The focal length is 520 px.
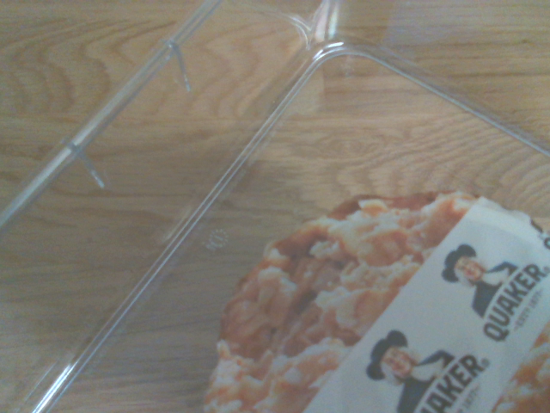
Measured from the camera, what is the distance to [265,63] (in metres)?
0.238

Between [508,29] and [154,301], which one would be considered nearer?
[154,301]

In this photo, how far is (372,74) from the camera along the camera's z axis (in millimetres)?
241

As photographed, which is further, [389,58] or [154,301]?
[389,58]

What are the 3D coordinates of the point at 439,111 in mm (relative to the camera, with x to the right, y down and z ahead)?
(73, -41, 236)

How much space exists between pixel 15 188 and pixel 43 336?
6.1 cm

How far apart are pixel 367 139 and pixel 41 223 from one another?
0.448 feet

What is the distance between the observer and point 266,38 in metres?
0.244

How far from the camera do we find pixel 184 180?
8.38 inches

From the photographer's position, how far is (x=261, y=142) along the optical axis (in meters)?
0.223

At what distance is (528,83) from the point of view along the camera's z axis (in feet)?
0.806

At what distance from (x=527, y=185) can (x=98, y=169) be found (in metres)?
0.179

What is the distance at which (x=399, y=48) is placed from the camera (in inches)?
9.75

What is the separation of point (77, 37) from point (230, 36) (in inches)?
2.69

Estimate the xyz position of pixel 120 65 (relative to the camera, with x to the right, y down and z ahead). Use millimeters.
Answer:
(-69, -60, 232)

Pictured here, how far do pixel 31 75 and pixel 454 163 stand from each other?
18.6 centimetres

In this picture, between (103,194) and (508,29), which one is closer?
(103,194)

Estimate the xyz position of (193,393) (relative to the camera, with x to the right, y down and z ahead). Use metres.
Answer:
(-0.028, 0.066, 0.180)

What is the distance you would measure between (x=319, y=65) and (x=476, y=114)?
0.074 meters

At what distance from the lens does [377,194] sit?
0.216 meters

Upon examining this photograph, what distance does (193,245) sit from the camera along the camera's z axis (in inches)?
7.95
